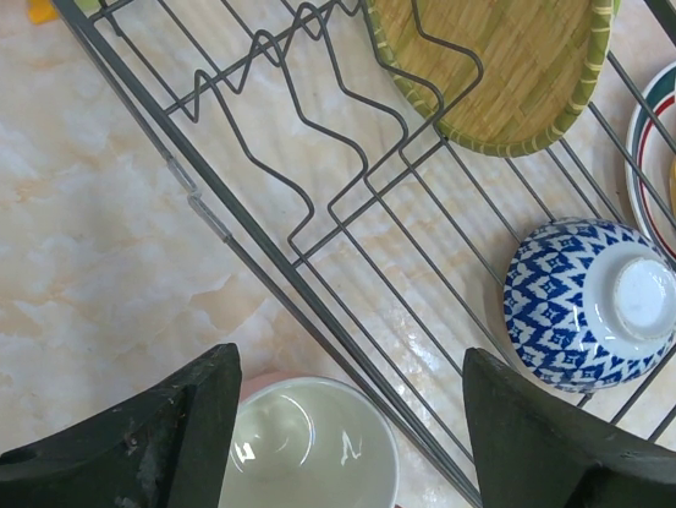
Distance check: which is closer to the gripper's fingertips, the straw-coloured plate @ (538, 39) or the pink mug @ (307, 498)?
[A] the pink mug
[B] the straw-coloured plate
[A] the pink mug
Considering only the image's vertical axis, to reach the dish rack @ (366, 217), which way does the straw-coloured plate @ (538, 39) need to move?
[A] down
[B] up
[A] down
Locate the straw-coloured plate @ (538, 39) first; is the dish rack @ (366, 217) on its left or right side in the image?
[A] left
[B] right
[A] left
Along the gripper's pointing axis, does a displacement of 300 millimetres bring the fingertips beyond the plane level with the dish rack @ (366, 217)?
[A] No
[B] Yes
[B] Yes
